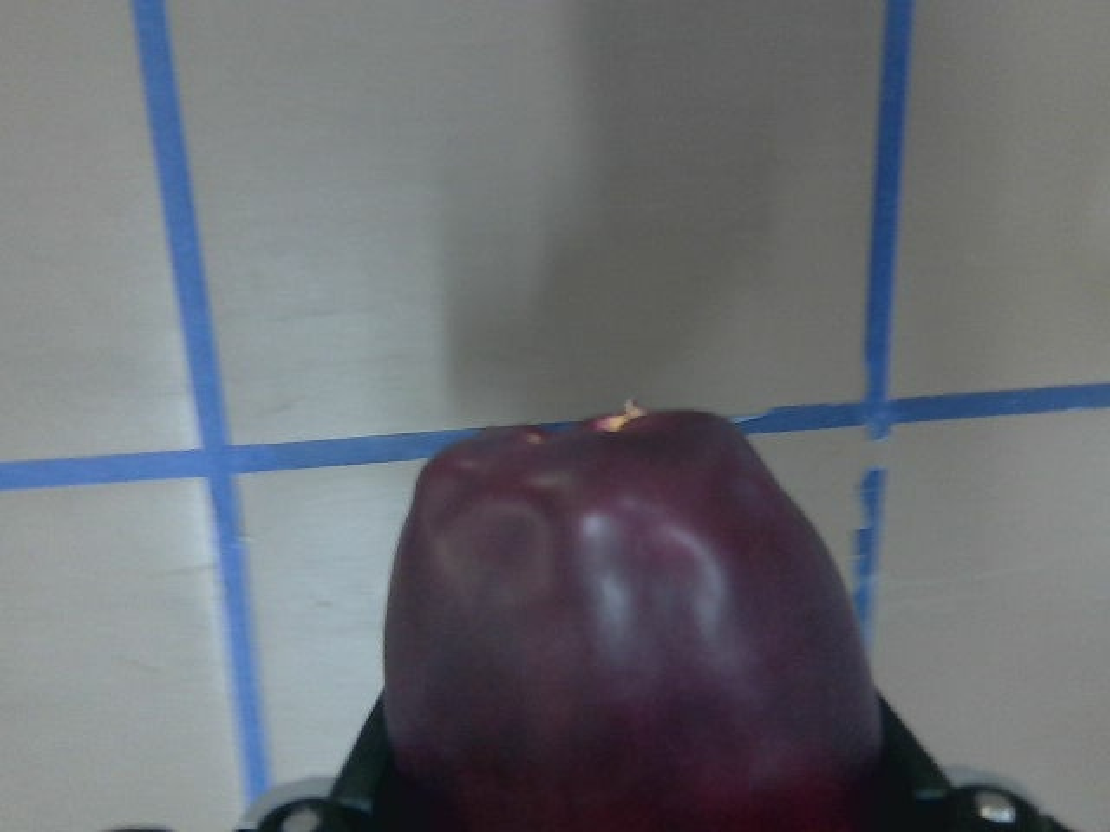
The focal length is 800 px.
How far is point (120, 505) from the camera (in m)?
0.286
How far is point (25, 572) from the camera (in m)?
0.288
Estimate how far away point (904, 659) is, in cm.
33.4
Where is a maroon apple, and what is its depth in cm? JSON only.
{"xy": [626, 650], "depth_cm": 12.4}
